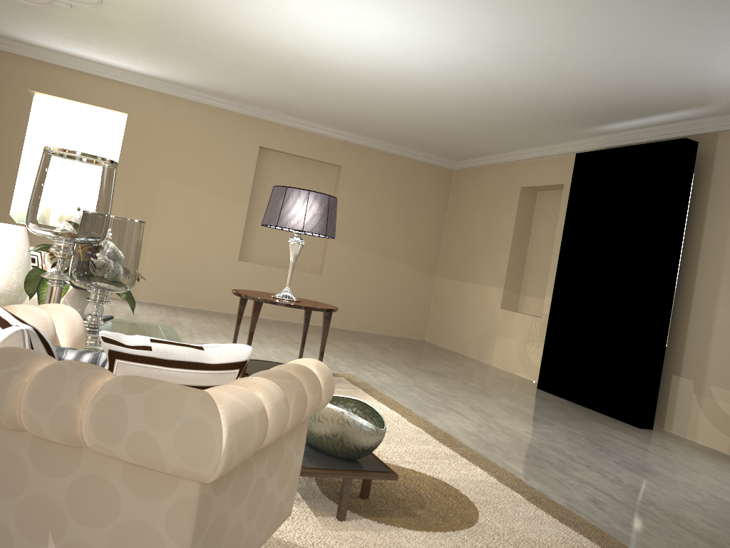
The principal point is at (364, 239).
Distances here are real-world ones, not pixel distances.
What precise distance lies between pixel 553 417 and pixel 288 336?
2698 mm

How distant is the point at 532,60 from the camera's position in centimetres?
426

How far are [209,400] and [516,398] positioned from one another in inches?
168

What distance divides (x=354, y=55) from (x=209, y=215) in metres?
3.01

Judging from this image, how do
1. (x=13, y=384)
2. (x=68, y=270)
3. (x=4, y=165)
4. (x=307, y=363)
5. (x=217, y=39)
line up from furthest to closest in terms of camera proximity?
(x=4, y=165) → (x=217, y=39) → (x=68, y=270) → (x=307, y=363) → (x=13, y=384)

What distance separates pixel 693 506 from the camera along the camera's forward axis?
2.82 metres

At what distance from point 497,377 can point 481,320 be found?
1.27 meters

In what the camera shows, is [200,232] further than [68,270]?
Yes

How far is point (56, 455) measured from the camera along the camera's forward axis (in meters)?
1.04

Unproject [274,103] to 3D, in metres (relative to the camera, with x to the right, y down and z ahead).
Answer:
(-0.98, -1.49, 6.89)

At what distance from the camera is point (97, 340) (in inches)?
90.4

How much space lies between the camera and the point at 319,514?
1962 millimetres

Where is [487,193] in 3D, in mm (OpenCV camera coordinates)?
(1440, -555, 7436)

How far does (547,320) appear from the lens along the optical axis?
19.9 ft

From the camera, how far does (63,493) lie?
1.03 meters

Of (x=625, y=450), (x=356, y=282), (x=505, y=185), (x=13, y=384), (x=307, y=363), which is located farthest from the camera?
(x=356, y=282)

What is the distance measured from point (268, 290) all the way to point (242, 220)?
0.87 meters

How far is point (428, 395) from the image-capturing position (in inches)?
171

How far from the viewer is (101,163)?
2051 millimetres

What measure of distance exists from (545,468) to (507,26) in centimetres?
250

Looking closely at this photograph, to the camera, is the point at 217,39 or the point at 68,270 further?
the point at 217,39

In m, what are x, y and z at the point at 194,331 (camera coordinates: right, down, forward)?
(-1.44, 0.77, 5.36)

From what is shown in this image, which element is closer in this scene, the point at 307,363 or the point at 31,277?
the point at 307,363
